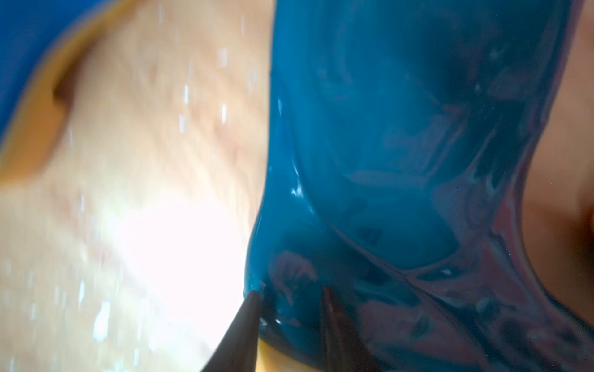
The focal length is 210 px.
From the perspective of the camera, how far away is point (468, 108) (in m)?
0.120

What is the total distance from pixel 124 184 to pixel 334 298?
15.1 centimetres

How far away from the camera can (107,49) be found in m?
0.136

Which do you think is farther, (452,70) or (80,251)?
(80,251)

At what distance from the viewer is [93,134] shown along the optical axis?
0.460ft

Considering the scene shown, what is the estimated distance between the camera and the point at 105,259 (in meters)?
0.146

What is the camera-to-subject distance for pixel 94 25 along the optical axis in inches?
5.16

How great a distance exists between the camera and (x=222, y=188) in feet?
0.467

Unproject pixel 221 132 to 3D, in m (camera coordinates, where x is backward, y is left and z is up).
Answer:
(-0.140, 0.048, 0.032)

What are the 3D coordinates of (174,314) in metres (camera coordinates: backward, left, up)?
(-0.149, 0.084, -0.087)

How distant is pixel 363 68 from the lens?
0.399ft

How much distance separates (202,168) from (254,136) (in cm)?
4.1

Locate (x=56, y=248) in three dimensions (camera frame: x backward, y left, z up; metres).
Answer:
(-0.146, 0.166, -0.042)

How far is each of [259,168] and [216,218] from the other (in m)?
0.044

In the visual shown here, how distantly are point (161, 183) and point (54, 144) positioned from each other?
76 millimetres

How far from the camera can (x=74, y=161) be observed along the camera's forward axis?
14.2 cm

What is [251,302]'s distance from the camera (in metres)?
0.080

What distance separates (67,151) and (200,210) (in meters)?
0.097

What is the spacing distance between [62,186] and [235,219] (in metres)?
0.121
